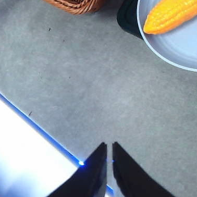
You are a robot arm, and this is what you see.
**The surface at (x=189, y=104) vs the surface at (x=14, y=123): is the first one nearer the camera?**
Yes

**Am I right that the surface at (x=36, y=154) is closer to the camera than the surface at (x=149, y=144), or not?**
No

**Is the surface at (x=111, y=71) less than 650 mm out from the lens?**
Yes

**What's the distance to the surface at (x=163, y=104) from the camera position (mm)?**
321

**Tell me the distance from the camera to the surface at (x=193, y=22). (Unit: mm)**
319

